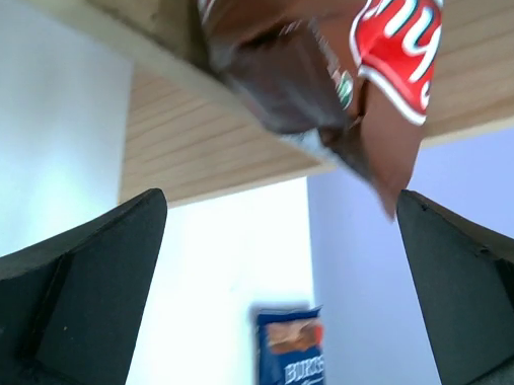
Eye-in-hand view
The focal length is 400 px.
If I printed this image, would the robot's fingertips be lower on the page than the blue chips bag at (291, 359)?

no

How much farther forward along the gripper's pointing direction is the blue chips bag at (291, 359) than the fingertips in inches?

1.2

